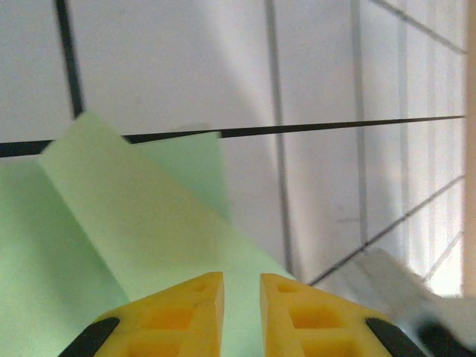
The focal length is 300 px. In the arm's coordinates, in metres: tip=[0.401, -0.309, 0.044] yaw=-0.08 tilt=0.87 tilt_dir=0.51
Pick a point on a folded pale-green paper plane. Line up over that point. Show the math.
Folded pale-green paper plane: pixel (111, 245)
Where the gripper would land: (179, 263)
Gap right in the image ~ -0.026 m
Gap up in the image ~ 0.011 m
Image right, in the arm's axes = (cos(yaw), sin(yaw)) = (cos(-0.08), sin(-0.08)) = (0.997, -0.080)
Image up, in the arm's axes = (-sin(yaw), cos(yaw)) = (0.080, 0.997)
Move = gap right * image right + gap up * image up = -0.026 * (0.997, -0.080) + 0.011 * (0.080, 0.997) = (-0.025, 0.013) m
New position = tip + move = (0.401, -0.309) + (-0.025, 0.013) = (0.376, -0.296) m
Distance to move = sqrt((-0.025)**2 + 0.013**2) = 0.028 m
Already lined up (within 0.02 m)? 0.028 >= 0.02, so no
